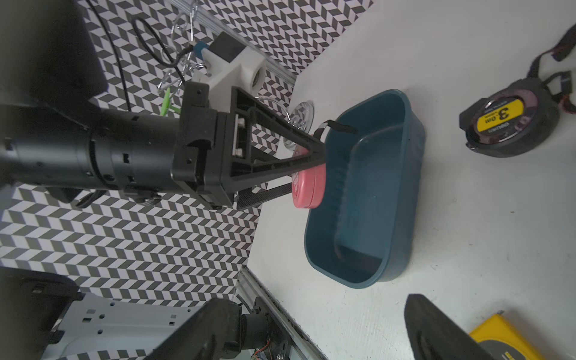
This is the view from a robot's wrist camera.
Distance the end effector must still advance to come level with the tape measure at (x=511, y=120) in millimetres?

117

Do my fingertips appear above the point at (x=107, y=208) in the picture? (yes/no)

no

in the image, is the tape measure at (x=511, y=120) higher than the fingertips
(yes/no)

yes

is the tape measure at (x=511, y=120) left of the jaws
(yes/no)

no

